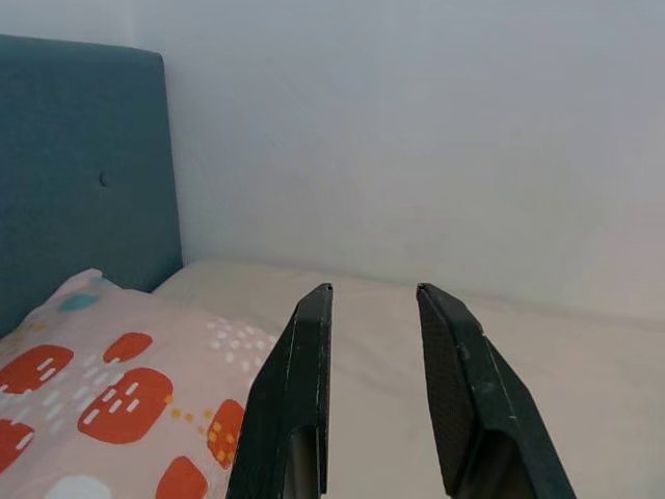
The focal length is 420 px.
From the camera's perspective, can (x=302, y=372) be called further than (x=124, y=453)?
No

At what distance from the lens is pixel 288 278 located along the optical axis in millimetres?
897

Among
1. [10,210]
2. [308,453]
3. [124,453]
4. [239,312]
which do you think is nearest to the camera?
[308,453]

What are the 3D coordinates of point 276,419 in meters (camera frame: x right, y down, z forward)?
(-0.009, 0.028, 0.067)

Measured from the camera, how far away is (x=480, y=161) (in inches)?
31.57

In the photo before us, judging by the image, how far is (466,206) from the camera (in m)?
0.84

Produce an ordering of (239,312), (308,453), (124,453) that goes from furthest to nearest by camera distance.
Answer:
(239,312) > (124,453) > (308,453)

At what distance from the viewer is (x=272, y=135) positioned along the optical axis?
84.9 cm

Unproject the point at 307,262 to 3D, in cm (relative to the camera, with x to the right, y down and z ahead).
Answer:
(-5.7, 4.1, 94.4)

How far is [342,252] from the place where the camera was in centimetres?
91.9

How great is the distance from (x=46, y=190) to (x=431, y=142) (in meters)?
0.64

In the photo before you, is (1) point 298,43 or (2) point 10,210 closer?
(2) point 10,210

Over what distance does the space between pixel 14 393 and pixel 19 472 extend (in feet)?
0.32

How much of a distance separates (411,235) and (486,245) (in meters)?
0.15

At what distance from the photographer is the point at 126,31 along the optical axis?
2.695 feet

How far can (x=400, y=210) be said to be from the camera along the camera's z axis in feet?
2.83

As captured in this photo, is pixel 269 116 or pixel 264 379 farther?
pixel 269 116

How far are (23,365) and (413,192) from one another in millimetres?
673

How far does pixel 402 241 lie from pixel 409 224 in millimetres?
42

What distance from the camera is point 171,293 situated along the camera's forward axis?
82.2cm

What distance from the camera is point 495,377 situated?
74 millimetres

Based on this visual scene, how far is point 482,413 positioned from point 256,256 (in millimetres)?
914

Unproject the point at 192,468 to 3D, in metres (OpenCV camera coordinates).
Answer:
(-0.133, 0.214, 0.399)
